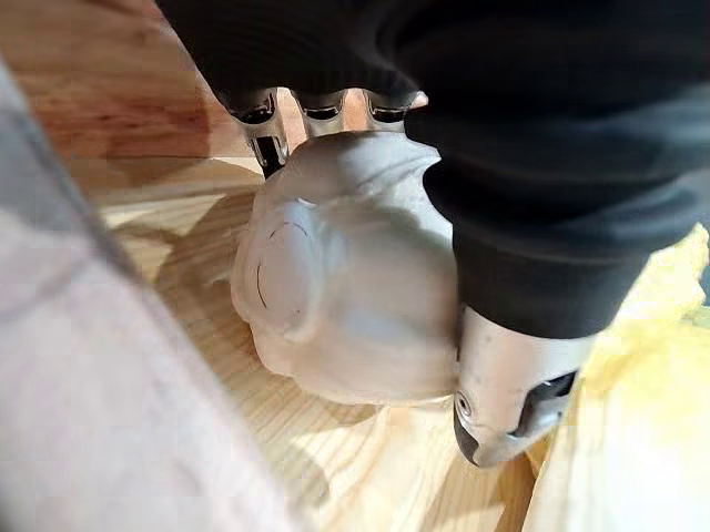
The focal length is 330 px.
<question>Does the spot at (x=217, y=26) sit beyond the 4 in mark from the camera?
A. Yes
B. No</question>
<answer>B. No</answer>
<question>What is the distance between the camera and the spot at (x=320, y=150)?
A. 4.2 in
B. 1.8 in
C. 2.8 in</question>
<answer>A. 4.2 in</answer>
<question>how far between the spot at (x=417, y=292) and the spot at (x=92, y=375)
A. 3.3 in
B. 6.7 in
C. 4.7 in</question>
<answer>A. 3.3 in</answer>
